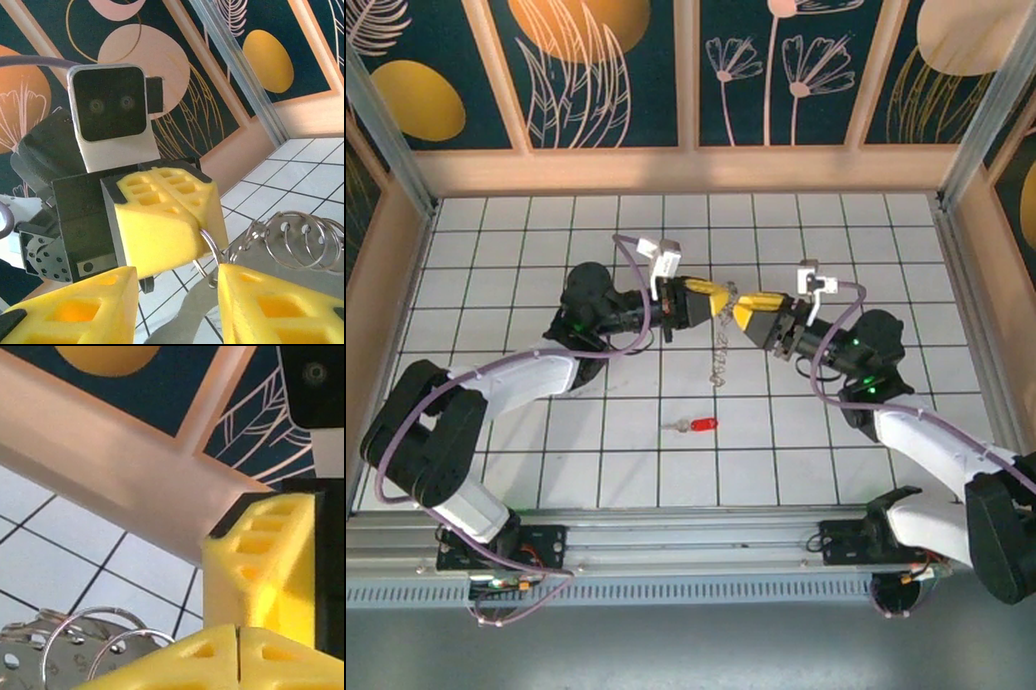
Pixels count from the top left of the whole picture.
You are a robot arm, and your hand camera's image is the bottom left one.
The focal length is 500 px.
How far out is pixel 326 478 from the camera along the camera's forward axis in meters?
0.174

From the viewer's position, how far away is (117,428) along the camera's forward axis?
2.265 feet

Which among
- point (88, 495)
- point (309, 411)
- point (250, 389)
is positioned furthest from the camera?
point (88, 495)

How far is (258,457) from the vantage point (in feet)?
2.182

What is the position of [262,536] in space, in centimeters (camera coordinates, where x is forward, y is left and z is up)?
(13.9, -2.6, -0.5)

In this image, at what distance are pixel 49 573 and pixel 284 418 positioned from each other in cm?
34.5

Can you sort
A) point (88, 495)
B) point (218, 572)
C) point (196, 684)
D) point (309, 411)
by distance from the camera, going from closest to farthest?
point (196, 684) < point (218, 572) < point (309, 411) < point (88, 495)

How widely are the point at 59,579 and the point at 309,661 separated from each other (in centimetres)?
46.7

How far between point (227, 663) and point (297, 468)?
0.611 meters

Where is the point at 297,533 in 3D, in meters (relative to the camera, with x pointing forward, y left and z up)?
(0.140, -0.036, -0.004)

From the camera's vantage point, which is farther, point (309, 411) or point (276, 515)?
point (309, 411)

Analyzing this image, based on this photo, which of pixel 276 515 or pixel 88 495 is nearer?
pixel 276 515

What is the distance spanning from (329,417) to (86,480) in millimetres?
589

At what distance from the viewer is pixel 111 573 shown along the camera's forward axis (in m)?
0.565

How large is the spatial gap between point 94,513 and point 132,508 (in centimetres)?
5.5

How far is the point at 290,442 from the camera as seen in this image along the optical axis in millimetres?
647

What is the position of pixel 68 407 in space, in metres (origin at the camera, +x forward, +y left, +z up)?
(0.693, 0.141, 0.153)

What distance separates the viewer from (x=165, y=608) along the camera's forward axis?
0.554 metres

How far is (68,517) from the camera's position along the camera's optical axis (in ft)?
2.025

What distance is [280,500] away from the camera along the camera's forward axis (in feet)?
0.518

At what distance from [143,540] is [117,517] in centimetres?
10.5

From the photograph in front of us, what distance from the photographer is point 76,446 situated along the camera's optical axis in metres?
0.713
